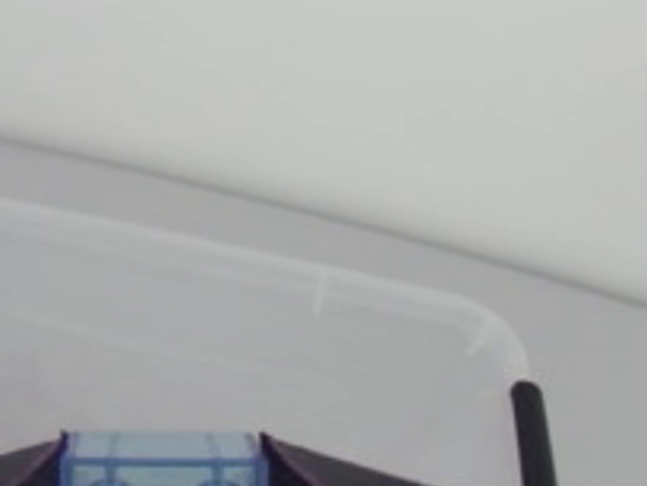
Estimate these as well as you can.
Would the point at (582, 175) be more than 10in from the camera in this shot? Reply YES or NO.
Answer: YES
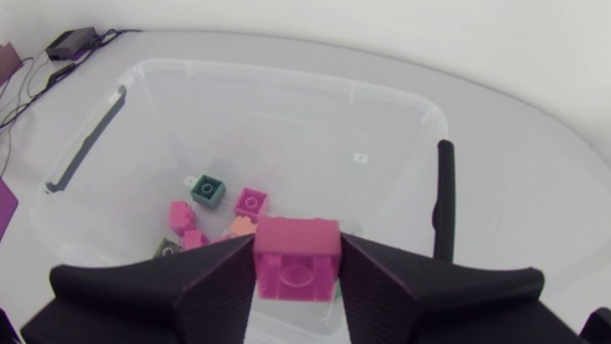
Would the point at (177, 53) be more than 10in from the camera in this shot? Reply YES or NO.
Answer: YES
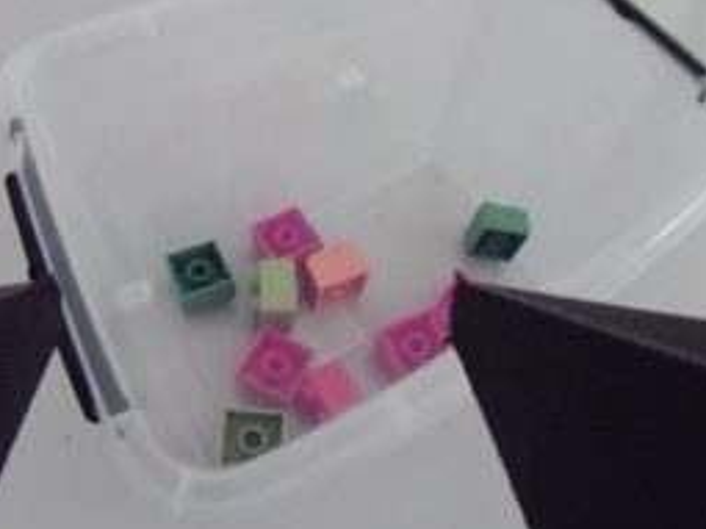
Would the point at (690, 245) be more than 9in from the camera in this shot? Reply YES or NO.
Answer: YES
